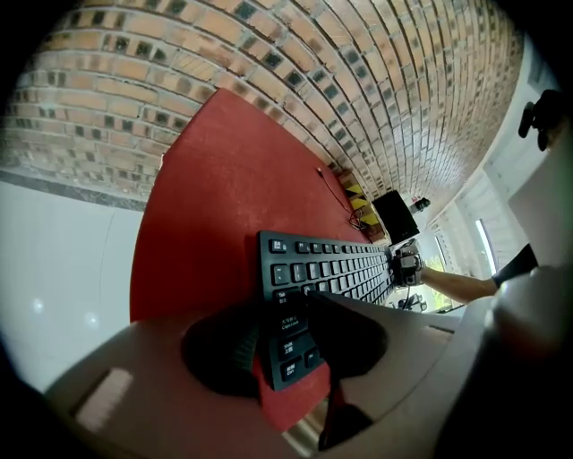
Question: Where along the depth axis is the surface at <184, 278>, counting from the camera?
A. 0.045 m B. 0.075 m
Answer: B

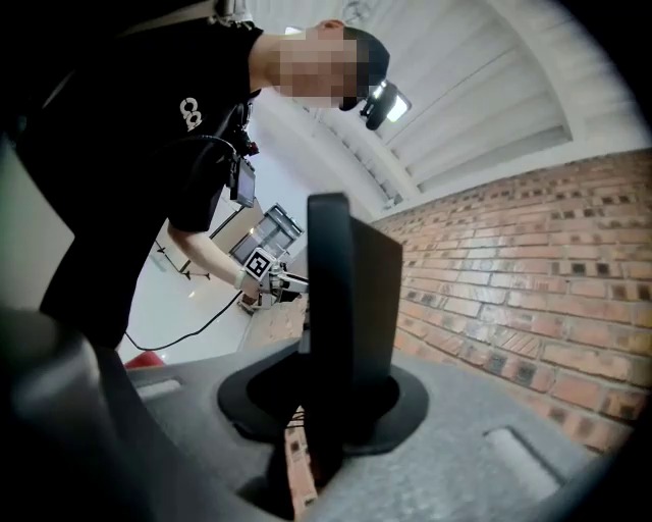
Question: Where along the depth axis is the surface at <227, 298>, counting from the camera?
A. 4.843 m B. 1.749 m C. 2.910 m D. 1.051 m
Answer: C

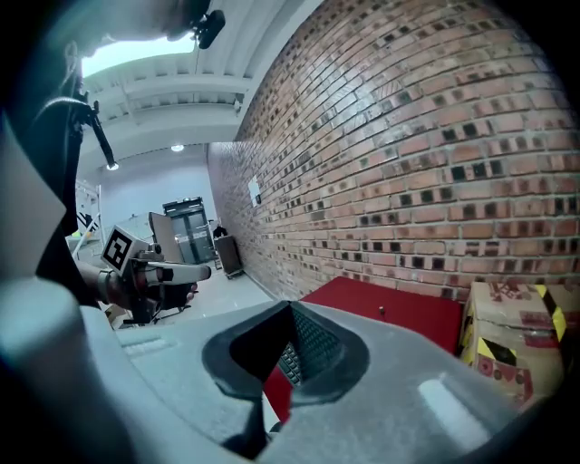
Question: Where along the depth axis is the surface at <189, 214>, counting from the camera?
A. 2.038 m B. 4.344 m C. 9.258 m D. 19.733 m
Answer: B

